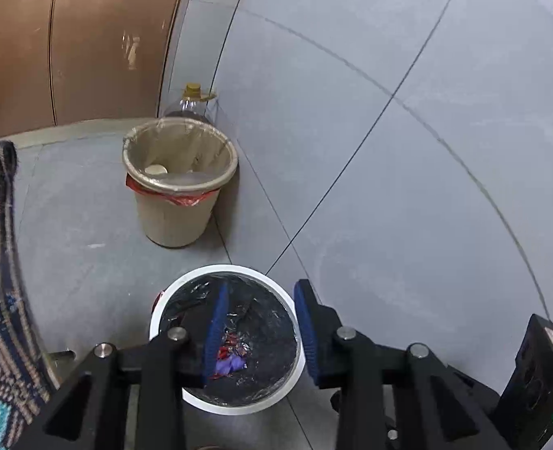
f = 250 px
**Question:** Checking: how far is the spot at x=317, y=72 from my camera right now? Tell me briefly.
**Answer:** 0.314 m, roughly.

**Question:** Quick one: the spot at x=234, y=348 or the spot at x=160, y=123, which is farther out from the camera? Tell me briefly.
**Answer:** That would be the spot at x=160, y=123.

**Question:** What distance separates the spot at x=373, y=42 from the camera? Tell me briefly.
**Answer:** That's 0.224 m.

**Question:** Tell me the distance between the spot at x=317, y=72 and the spot at x=234, y=348. Tell me briefly.
**Answer:** About 0.528 m, straight-line.

